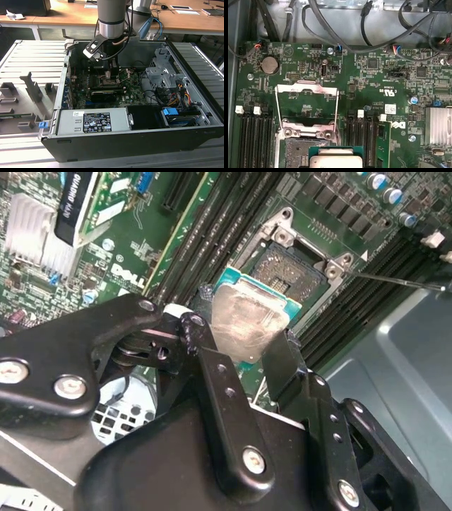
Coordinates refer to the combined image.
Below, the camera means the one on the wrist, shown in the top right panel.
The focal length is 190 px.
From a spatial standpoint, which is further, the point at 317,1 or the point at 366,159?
the point at 366,159

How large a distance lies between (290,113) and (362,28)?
0.447 feet

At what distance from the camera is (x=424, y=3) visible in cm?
20.4

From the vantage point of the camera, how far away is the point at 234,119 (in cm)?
21.7

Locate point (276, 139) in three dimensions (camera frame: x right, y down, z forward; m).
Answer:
(-0.074, 0.064, 0.216)

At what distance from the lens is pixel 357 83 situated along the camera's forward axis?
232 millimetres

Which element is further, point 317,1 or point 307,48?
point 307,48

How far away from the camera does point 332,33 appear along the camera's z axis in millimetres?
194

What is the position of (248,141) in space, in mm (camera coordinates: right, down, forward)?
(-107, 67, 214)

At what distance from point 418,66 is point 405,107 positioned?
51 mm

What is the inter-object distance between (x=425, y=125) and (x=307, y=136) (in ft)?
0.45

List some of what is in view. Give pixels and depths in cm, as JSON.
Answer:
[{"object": "cpu cover", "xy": [307, 87], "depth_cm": 22.4}]

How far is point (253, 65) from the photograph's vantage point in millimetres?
229

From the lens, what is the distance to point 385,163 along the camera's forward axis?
0.19 m

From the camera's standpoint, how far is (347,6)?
10.18 inches

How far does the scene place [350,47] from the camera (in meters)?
0.22

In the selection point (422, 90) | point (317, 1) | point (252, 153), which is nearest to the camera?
point (317, 1)

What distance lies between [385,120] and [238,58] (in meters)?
0.19
